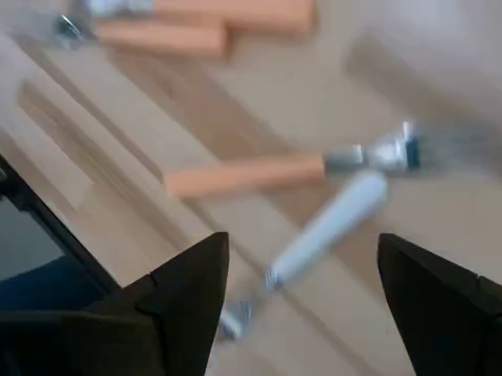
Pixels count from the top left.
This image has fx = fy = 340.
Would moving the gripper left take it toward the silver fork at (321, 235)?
no

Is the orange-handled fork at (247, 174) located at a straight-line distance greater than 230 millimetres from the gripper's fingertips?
no

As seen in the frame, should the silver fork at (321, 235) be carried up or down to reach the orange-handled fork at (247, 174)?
up

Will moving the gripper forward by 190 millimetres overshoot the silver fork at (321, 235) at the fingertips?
yes

